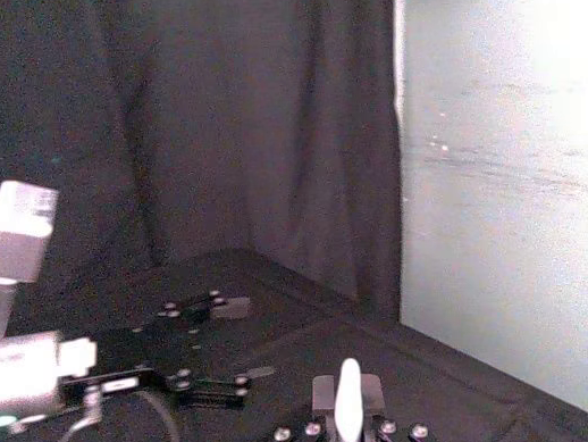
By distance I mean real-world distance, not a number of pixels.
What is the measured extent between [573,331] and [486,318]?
0.512 feet

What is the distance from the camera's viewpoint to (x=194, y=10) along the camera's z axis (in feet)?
2.365

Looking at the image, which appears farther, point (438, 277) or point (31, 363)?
point (438, 277)

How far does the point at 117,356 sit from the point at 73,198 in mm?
455

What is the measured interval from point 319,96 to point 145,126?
31.3 centimetres

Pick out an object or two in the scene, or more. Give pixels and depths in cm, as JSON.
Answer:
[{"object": "dark curtain", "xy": [181, 119], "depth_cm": 76.9}]

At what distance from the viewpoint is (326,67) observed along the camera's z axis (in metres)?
0.815

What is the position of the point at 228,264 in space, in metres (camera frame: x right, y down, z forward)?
(-0.117, 0.078, 0.816)

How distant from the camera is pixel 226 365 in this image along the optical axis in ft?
1.751

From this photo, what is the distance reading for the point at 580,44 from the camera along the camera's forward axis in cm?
60.3

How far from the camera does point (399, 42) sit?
2.717ft

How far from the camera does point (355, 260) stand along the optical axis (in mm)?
948

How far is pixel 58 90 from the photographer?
0.666 m

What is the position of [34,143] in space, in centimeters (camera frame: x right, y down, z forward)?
(-38.2, -11.4, 67.2)

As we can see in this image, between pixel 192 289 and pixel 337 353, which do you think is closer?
pixel 337 353

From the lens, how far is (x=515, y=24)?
2.176 ft

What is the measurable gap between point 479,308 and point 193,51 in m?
0.690

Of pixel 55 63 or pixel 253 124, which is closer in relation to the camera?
pixel 55 63
